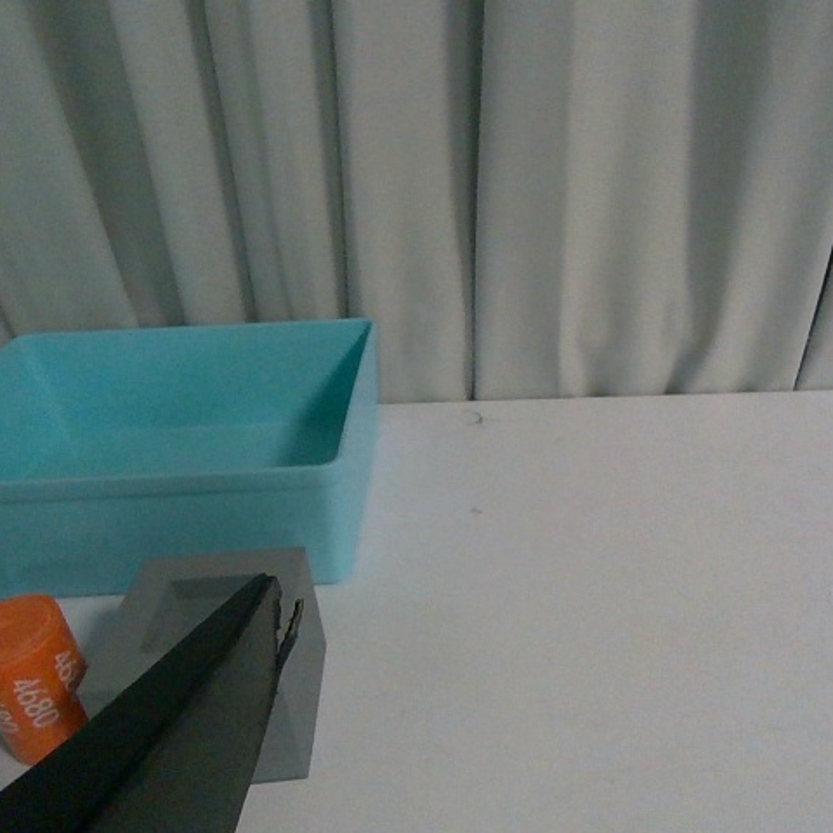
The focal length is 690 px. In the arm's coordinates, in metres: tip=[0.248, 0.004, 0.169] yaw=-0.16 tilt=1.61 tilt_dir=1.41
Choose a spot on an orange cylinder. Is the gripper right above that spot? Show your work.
Orange cylinder: at (18, 655)
Where the gripper would land: below the image
Offset right in the image ≈ -0.231 m
Offset up in the image ≈ 0.159 m
Image right, in the arm's axes = (cos(yaw), sin(yaw)) = (cos(-0.16), sin(-0.16)) = (0.987, -0.159)
Image up, in the arm's axes = (-sin(yaw), cos(yaw)) = (0.159, 0.987)
Move = offset right * image right + offset up * image up = -0.231 * (0.987, -0.159) + 0.159 * (0.159, 0.987) = (-0.203, 0.194) m
New position = tip + move = (0.248, 0.004) + (-0.203, 0.194) = (0.045, 0.198) m
Distance to move = sqrt((-0.203)^2 + 0.194^2) = 0.281 m
Lined up (within 0.02 m)? 0.281 >= 0.02, so no
